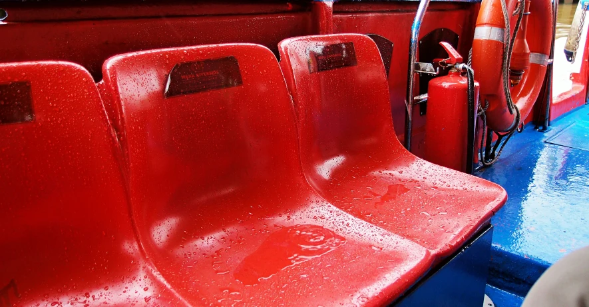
Q: Before I do anything, I need to know how wide the seat backrest @ (203, 132) is.
Options: 76 centimetres | 38 centimetres | 152 centimetres
A: 38 centimetres
Q: Hey, how wide's the black hose?
Options: 4 centimetres | 7 centimetres | 2 centimetres
A: 2 centimetres
Q: How far apart, point to point, are the seat backrest @ (203, 132) and the black hose @ (471, 119)?
Options: 86 centimetres | 39 centimetres
A: 86 centimetres
Q: How broad is the red fire extinguisher?
Options: 9 centimetres | 21 centimetres | 6 centimetres | 14 centimetres
A: 14 centimetres
